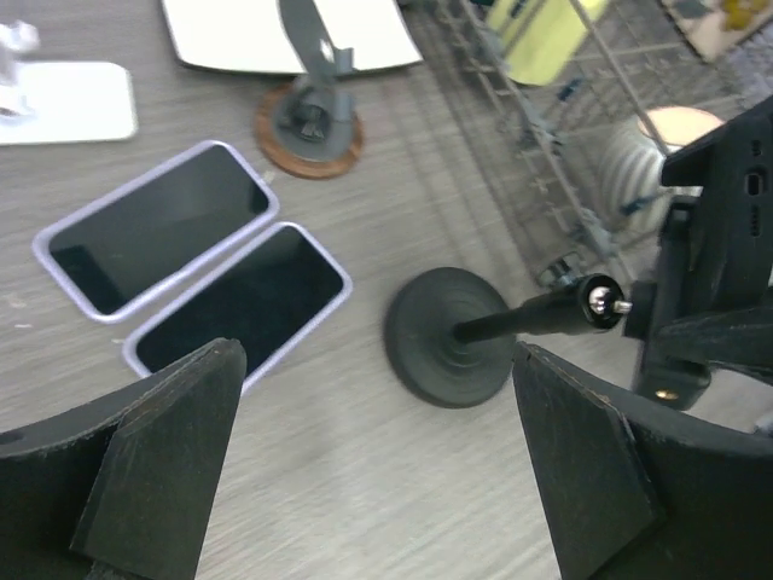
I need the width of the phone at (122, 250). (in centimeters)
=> 7.9
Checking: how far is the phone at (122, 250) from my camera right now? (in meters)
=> 0.319
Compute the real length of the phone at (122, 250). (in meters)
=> 0.152
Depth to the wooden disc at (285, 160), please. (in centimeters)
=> 38.1
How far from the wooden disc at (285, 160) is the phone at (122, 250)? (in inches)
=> 5.5
